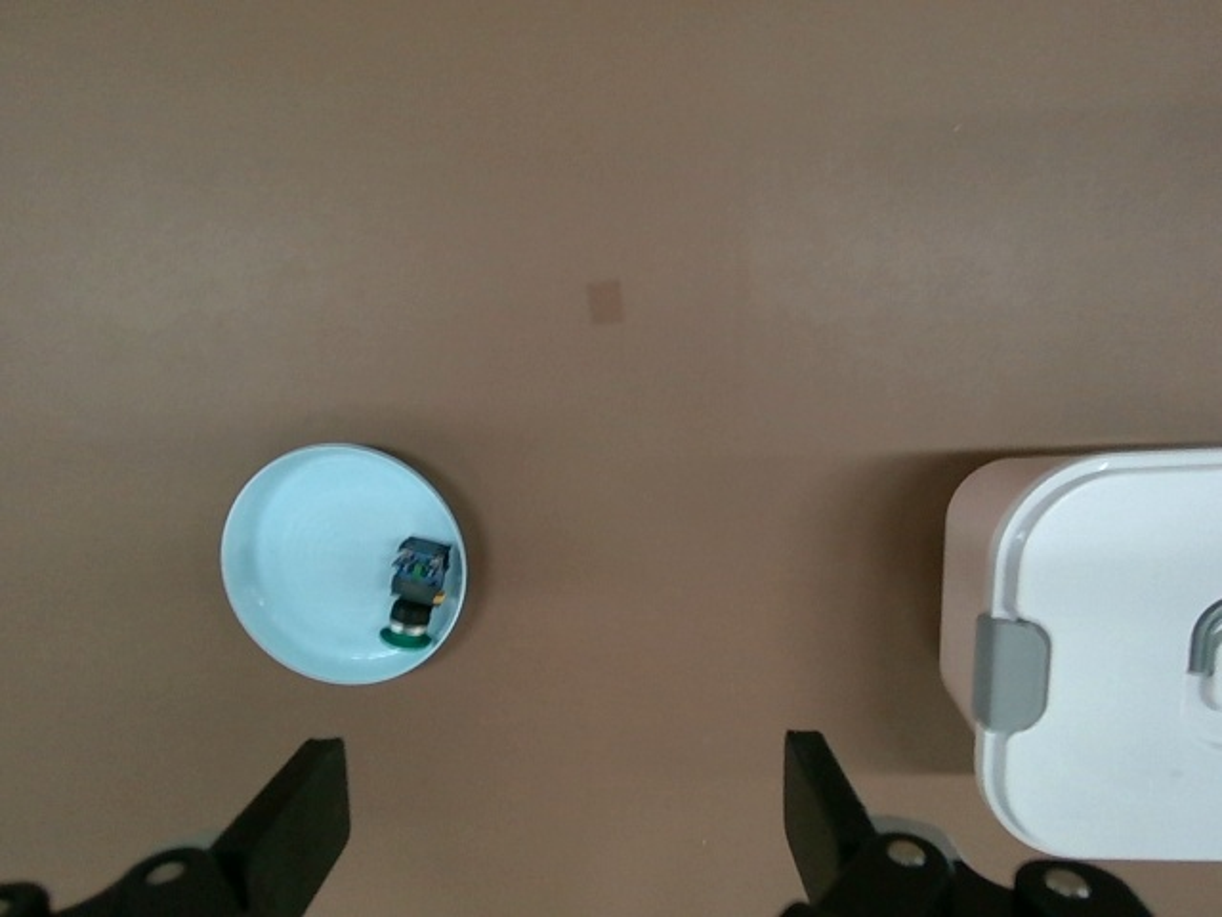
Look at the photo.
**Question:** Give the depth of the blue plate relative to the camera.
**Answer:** 56.3 centimeters

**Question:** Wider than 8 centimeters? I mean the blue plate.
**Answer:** yes

